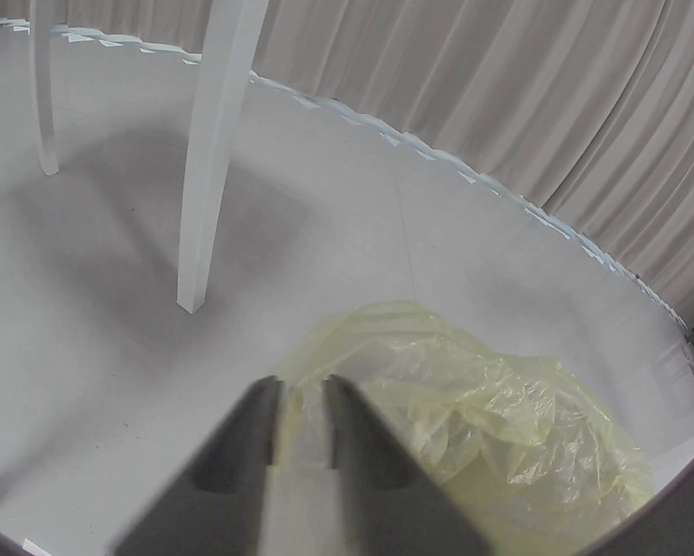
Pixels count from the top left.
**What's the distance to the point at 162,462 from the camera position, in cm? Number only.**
22.7

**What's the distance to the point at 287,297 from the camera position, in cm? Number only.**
41.7

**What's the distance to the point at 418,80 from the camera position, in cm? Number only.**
97.7

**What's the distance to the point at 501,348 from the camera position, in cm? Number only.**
56.2

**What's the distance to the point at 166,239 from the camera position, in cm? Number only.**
37.4

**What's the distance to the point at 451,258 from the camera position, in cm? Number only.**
68.7

